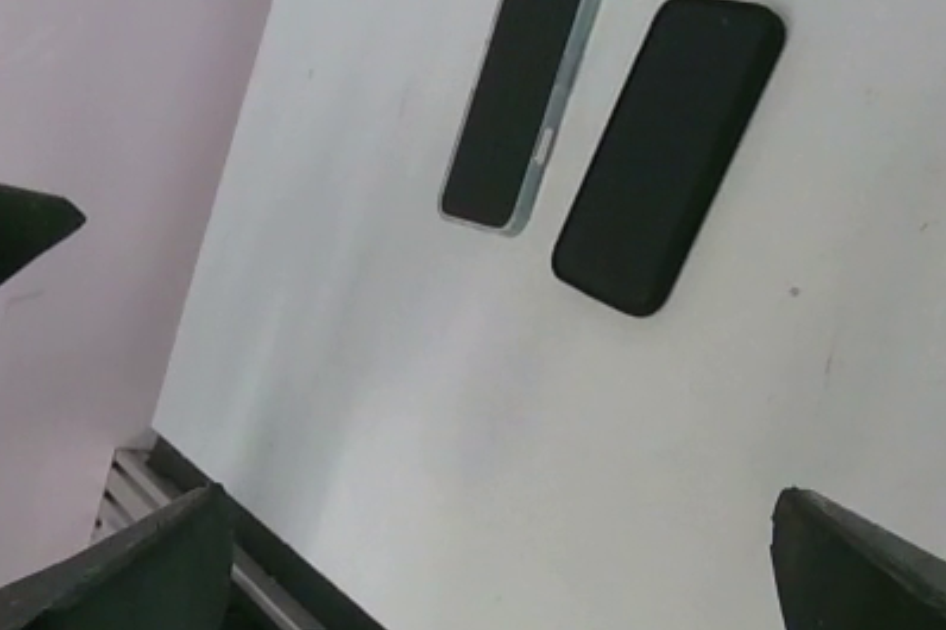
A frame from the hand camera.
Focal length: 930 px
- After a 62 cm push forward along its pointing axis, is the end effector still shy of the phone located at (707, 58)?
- nope
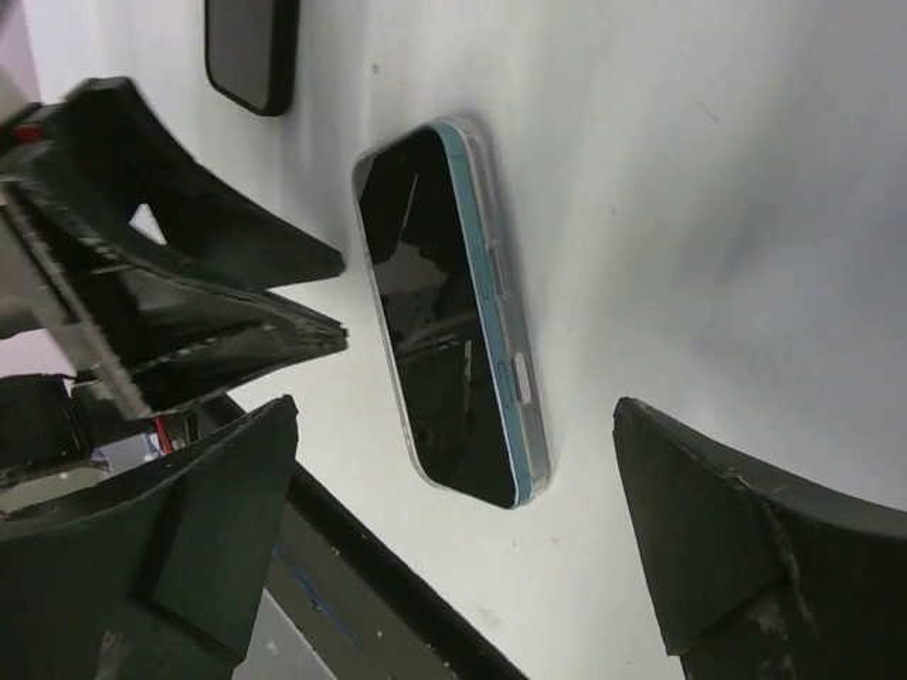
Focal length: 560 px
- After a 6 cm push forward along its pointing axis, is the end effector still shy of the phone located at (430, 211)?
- yep
